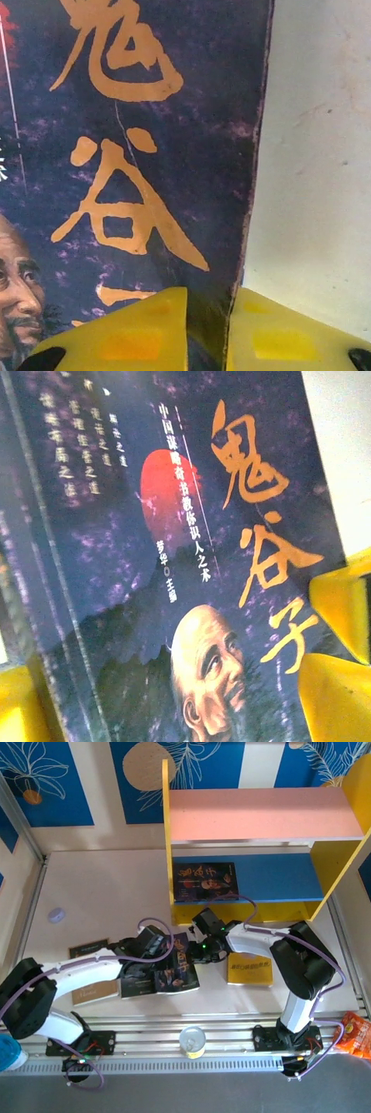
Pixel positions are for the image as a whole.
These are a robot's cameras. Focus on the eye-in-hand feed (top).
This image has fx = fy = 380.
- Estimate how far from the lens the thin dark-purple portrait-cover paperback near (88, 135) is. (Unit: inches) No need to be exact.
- Depth: 4 inches.
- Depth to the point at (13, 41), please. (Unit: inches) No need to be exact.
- Close to 3 inches.
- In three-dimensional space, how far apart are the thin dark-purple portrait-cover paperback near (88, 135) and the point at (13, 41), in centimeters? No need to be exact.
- Around 3 centimeters.
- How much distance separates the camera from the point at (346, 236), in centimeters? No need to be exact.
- Depth: 8 centimeters.
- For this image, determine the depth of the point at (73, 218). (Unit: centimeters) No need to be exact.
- Looks like 10 centimeters.
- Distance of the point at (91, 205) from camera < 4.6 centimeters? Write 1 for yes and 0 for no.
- 0
